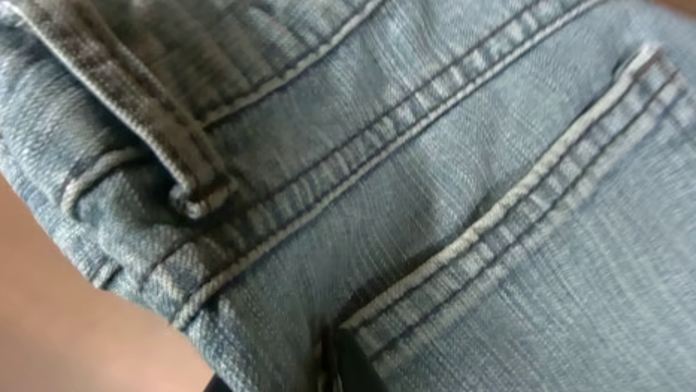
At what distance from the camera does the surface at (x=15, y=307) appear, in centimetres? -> 26.1 cm
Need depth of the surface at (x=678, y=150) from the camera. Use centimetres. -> 14.6 cm
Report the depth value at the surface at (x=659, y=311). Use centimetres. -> 14.6 cm
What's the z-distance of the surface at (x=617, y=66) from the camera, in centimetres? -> 14.9 cm
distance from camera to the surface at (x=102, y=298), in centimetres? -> 24.2 cm
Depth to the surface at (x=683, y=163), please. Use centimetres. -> 14.6 cm
